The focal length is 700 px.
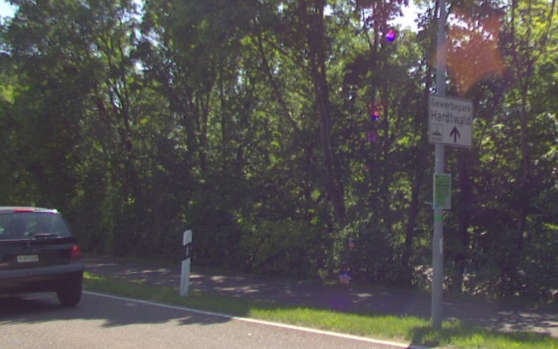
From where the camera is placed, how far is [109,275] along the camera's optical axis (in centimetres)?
914

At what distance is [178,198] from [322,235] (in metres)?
6.67

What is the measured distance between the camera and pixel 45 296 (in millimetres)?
8674

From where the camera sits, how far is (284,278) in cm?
1769

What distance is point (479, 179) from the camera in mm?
15520

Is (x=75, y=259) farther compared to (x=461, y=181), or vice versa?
(x=461, y=181)

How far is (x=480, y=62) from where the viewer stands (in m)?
15.1

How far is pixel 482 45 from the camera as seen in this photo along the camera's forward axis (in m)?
14.6

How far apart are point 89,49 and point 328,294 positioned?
54.3 feet

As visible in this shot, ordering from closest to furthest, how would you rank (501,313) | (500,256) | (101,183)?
(501,313) → (500,256) → (101,183)

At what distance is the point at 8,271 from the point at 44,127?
16.2m

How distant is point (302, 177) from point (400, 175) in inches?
155

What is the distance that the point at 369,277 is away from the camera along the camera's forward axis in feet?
52.1

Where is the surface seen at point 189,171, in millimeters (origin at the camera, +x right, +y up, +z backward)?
(-3028, 94, -24599)

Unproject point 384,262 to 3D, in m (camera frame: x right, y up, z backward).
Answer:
(2.37, -1.92, -15.43)

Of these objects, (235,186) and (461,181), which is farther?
(235,186)

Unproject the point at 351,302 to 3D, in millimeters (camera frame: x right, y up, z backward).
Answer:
(1333, -2250, -12517)

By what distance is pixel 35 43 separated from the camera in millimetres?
24809

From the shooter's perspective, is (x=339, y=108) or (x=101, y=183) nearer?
(x=339, y=108)

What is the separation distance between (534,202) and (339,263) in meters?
4.79

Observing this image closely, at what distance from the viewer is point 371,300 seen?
1293 cm

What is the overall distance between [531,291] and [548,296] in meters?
0.86

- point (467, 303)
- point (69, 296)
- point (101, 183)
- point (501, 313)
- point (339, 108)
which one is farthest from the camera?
point (101, 183)
